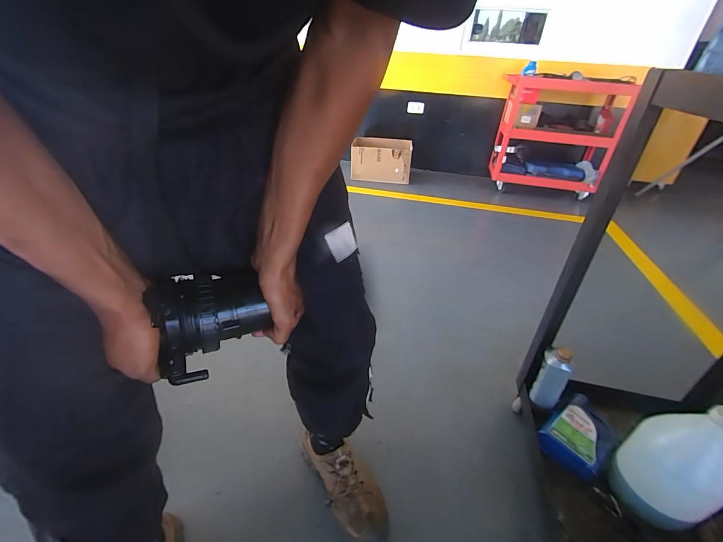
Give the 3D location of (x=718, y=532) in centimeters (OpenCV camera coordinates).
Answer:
(78.8, 57.6, 74.3)

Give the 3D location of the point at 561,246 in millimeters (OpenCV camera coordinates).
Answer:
(946, -116, 1592)

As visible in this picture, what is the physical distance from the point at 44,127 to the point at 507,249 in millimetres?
1961

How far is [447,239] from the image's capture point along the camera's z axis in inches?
90.23

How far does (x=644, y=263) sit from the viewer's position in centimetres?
186.9

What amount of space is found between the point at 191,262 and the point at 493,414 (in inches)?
39.73

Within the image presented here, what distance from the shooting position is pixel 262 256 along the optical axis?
1.352ft

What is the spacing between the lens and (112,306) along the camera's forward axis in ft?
1.07

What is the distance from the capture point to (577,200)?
2.28 meters

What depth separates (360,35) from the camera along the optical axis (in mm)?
298

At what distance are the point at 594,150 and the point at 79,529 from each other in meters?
2.79

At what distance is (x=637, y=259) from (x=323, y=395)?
2.15m

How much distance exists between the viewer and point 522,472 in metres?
0.84

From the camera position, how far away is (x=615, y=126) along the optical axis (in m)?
2.01

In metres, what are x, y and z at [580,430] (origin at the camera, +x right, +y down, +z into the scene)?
(0.551, 0.401, 0.845)

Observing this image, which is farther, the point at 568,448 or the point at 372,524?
the point at 568,448

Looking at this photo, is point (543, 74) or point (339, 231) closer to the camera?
point (339, 231)

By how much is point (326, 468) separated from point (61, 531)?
51.1 cm

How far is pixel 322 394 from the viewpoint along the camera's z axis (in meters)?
0.53

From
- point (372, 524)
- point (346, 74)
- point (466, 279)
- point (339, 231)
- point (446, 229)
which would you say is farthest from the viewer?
point (446, 229)

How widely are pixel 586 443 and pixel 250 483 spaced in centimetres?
81.3

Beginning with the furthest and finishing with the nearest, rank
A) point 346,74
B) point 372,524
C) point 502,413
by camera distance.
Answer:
point 502,413
point 372,524
point 346,74
